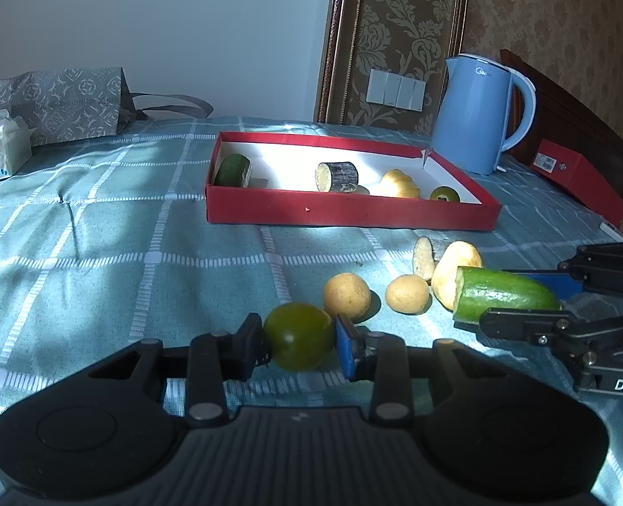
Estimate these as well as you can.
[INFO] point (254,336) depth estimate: 115 mm.
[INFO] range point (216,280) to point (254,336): 100 mm.
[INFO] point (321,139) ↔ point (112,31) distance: 611 mm.
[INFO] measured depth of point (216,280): 204 mm.
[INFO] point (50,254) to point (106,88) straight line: 348 mm.
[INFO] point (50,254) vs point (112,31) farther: Point (112,31).
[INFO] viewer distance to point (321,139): 419 mm.
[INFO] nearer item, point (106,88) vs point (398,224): Point (398,224).
